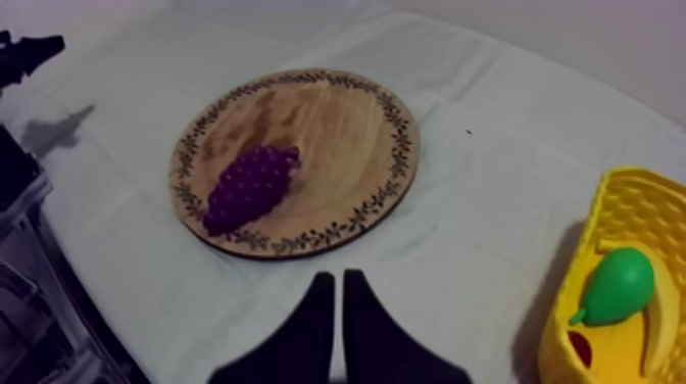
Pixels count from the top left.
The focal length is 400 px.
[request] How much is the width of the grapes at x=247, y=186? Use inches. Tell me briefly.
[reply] The breadth of the grapes at x=247, y=186 is about 2.5 inches.
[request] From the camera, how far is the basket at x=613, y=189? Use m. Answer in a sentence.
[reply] Along the camera's viewing axis, the basket at x=613, y=189 is 0.311 metres out.
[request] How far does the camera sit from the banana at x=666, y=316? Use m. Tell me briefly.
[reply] The banana at x=666, y=316 sits 0.284 metres from the camera.
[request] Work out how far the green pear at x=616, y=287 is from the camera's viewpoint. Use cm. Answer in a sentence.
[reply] The z-distance from the camera to the green pear at x=616, y=287 is 29.2 centimetres.
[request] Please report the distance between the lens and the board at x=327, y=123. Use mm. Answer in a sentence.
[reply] In camera coordinates, the board at x=327, y=123 has a depth of 496 millimetres.
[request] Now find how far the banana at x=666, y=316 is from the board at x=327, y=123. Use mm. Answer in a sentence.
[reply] The direct distance between the board at x=327, y=123 and the banana at x=666, y=316 works out to 448 millimetres.
